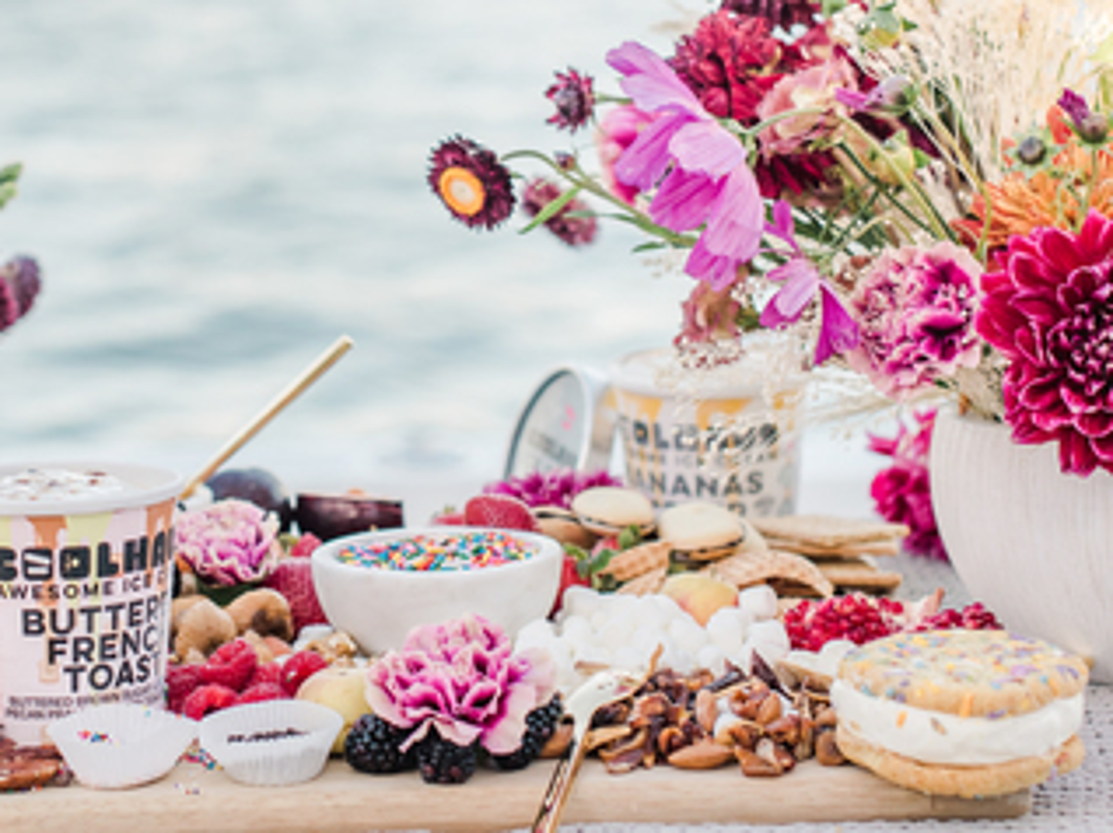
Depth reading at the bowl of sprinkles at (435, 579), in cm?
135 centimeters
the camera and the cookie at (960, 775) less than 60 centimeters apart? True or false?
False
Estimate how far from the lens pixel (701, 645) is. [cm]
135 centimeters
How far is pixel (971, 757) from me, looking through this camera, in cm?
122 centimeters
